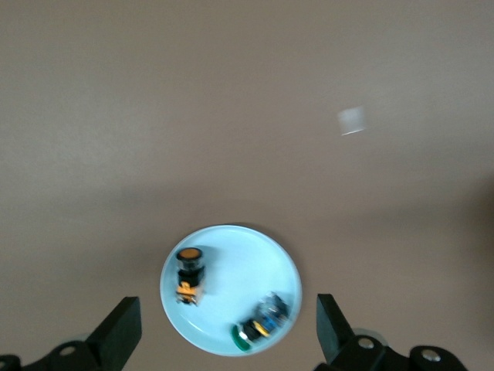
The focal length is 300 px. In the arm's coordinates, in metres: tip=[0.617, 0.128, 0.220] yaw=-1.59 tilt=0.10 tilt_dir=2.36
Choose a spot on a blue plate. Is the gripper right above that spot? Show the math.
Blue plate: pixel (248, 266)
Where the gripper would land: (253, 208)
Gap right in the image ≈ -0.009 m
Gap up in the image ≈ -0.078 m
Image right, in the arm's axes = (cos(yaw), sin(yaw)) = (cos(-1.59), sin(-1.59)) = (-0.019, -1.000)
Image up, in the arm's axes = (-sin(yaw), cos(yaw)) = (1.000, -0.019)
Move = gap right × image right + gap up × image up = -0.009 × (-0.019, -1.000) + (-0.078) × (1.000, -0.019) = (-0.078, 0.010) m
Target = tip + move = (0.617, 0.128) + (-0.078, 0.010) = (0.539, 0.138) m
Distance to move = √((-0.078)² + 0.010²) = 0.079 m
Lined up (within 0.02 m)? 0.079 ≥ 0.02, so no
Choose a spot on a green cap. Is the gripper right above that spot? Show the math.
Green cap: pixel (241, 343)
Where the gripper would land: (253, 208)
Gap right in the image ≈ -0.017 m
Gap up in the image ≈ -0.172 m
Image right, in the arm's axes = (cos(yaw), sin(yaw)) = (cos(-1.59), sin(-1.59)) = (-0.019, -1.000)
Image up, in the arm's axes = (-sin(yaw), cos(yaw)) = (1.000, -0.019)
Move = gap right × image right + gap up × image up = -0.017 × (-0.019, -1.000) + (-0.172) × (1.000, -0.019) = (-0.172, 0.020) m
Target = tip + move = (0.617, 0.128) + (-0.172, 0.020) = (0.445, 0.148) m
Distance to move = √((-0.172)² + 0.020²) = 0.173 m
Lined up (within 0.02 m)? 0.173 ≥ 0.02, so no
